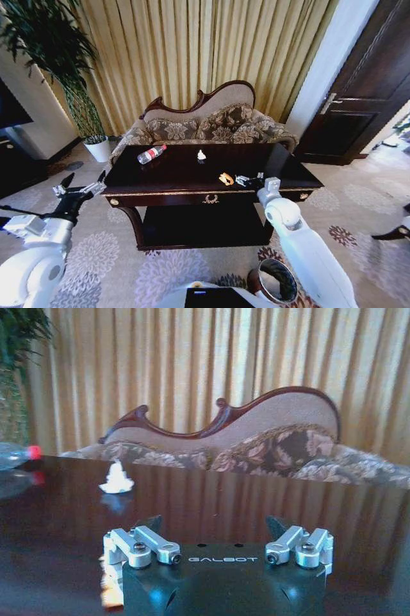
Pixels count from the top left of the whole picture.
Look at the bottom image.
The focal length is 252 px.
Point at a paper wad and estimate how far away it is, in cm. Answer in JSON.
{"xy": [117, 479], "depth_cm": 44.8}
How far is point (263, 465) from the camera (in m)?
1.465
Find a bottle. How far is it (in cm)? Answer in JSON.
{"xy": [16, 454], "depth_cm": 54.6}
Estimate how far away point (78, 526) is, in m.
0.344
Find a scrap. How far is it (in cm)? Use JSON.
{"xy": [111, 593], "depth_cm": 23.9}
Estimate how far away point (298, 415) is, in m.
1.606
